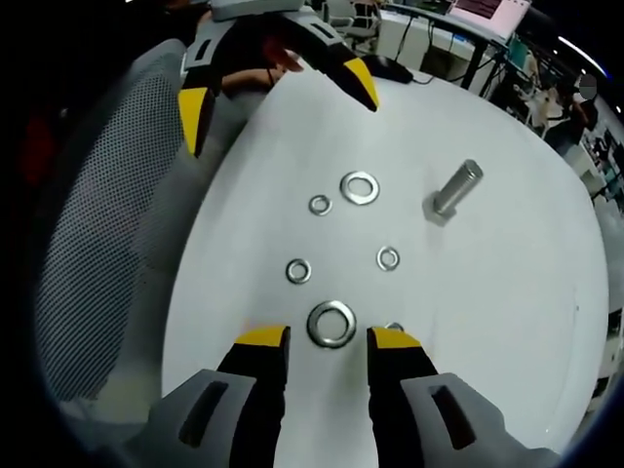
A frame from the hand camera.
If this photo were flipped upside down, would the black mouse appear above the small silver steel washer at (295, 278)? no
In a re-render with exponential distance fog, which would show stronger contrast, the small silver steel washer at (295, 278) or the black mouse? the small silver steel washer
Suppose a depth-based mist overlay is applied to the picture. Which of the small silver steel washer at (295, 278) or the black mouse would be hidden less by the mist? the small silver steel washer
